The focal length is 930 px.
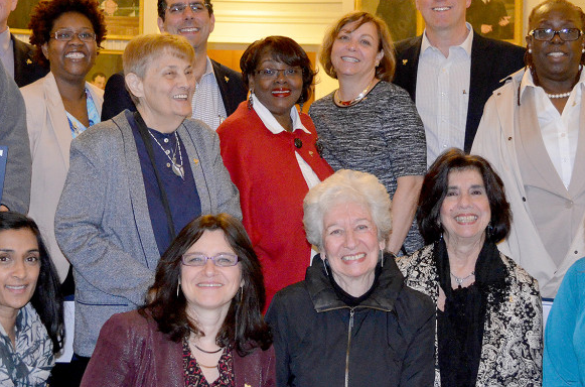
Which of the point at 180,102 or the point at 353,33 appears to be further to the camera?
the point at 353,33

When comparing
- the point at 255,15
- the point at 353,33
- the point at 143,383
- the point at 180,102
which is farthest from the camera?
the point at 255,15

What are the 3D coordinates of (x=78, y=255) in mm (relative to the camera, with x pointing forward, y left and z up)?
(3295, 760, -219)

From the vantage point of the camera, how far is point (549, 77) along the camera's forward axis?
4.01 metres

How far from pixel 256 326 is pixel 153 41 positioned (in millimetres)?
1195

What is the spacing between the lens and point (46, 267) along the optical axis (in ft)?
11.1

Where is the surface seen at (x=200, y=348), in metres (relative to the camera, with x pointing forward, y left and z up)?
(2.99, 0.29, -0.49)

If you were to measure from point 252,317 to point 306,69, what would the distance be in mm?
1421

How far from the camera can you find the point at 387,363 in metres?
3.20

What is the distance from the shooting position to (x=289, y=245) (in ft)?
12.6

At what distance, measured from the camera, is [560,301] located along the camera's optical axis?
353cm

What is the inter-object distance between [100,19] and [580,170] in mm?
2302

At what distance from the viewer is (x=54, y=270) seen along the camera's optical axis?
3.40 metres

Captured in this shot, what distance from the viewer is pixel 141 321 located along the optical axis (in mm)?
2929

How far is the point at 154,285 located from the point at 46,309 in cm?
61

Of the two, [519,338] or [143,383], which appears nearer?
[143,383]

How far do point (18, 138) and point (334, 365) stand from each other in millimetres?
1413

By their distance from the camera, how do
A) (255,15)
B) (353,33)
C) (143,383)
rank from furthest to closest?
(255,15)
(353,33)
(143,383)

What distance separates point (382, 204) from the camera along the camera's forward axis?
131 inches

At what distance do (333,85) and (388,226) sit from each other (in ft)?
38.1

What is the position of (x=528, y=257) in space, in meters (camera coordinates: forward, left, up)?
(3.98, -0.99, -0.27)

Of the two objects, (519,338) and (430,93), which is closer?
(519,338)

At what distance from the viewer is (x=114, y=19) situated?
1223 cm
